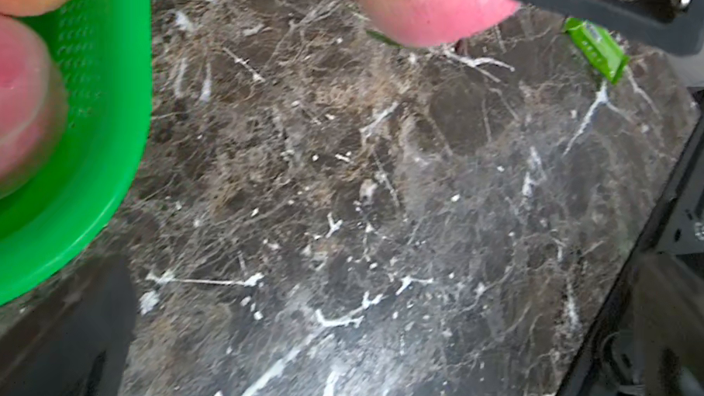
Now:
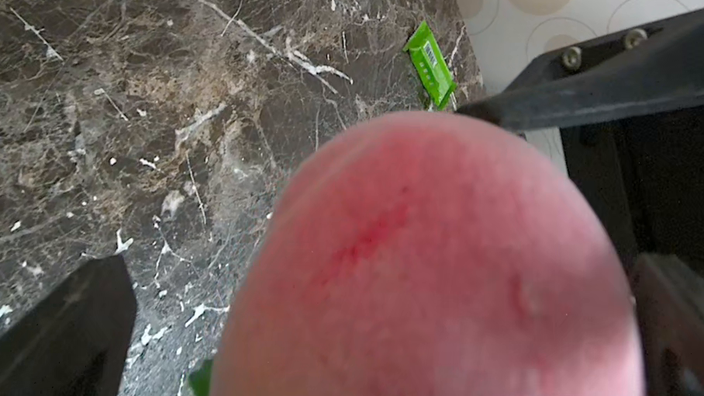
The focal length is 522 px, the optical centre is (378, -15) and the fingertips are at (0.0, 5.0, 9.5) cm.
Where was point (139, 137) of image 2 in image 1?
[332, 137]
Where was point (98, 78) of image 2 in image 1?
[293, 92]
